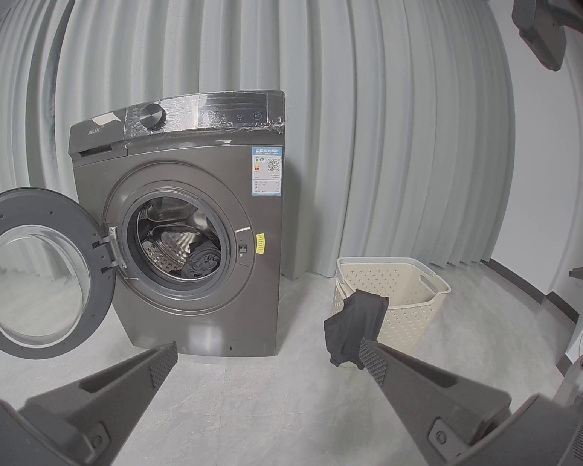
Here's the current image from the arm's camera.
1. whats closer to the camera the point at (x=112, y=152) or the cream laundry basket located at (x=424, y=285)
point at (x=112, y=152)
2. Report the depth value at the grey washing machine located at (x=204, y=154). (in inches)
15.5
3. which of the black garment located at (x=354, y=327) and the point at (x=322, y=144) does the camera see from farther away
point at (x=322, y=144)
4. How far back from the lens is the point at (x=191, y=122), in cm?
36.0
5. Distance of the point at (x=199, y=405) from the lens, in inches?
17.1
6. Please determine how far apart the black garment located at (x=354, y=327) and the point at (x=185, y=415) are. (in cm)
58.3
